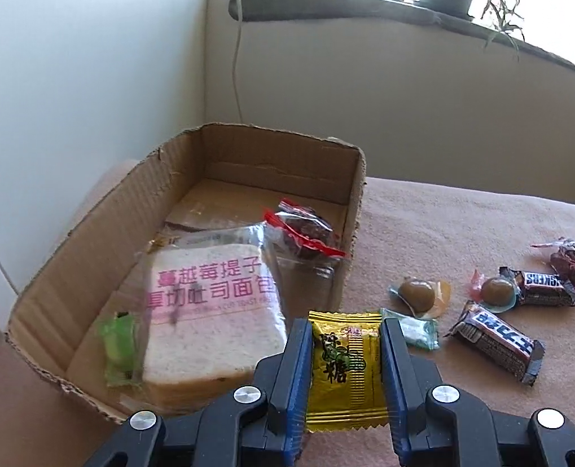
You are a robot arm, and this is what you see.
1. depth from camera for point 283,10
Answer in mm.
About 601 mm from the camera.
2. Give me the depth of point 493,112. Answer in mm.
Roughly 684 mm.
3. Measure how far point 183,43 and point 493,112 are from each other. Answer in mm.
Close to 693 mm.
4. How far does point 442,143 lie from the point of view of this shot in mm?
Approximately 748 mm.
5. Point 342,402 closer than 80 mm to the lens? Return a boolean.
False
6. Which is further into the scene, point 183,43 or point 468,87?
That's point 468,87.
